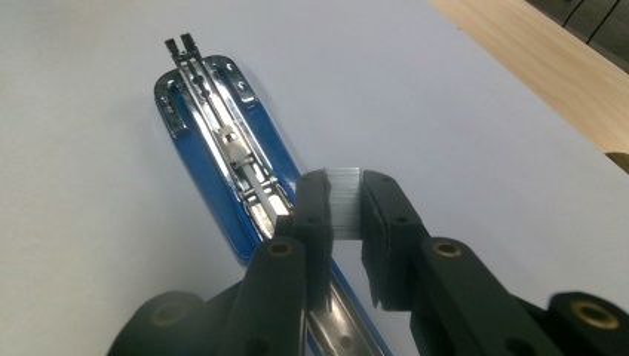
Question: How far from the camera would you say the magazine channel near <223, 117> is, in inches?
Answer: 6.6

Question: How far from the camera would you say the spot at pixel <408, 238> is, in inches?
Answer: 2.9

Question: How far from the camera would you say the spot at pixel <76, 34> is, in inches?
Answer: 9.3

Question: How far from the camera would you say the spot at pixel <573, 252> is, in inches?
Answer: 6.6

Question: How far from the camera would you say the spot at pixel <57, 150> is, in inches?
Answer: 7.6

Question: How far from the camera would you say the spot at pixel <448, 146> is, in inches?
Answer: 7.7

